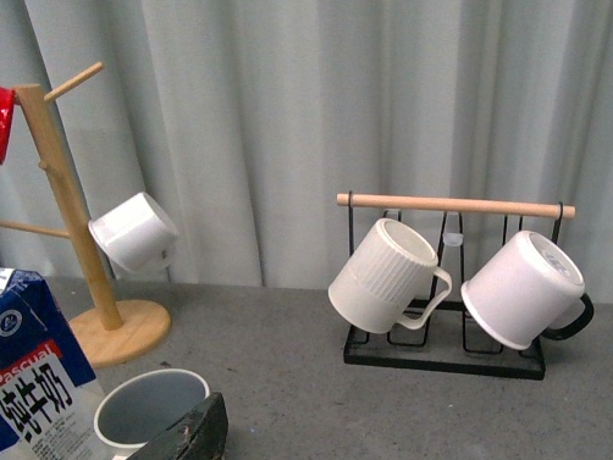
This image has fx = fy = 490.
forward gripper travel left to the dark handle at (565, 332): 34.6 centimeters
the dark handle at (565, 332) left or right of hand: Right
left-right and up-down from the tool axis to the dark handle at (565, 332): Right: 18.8 centimeters, down: 21.8 centimeters
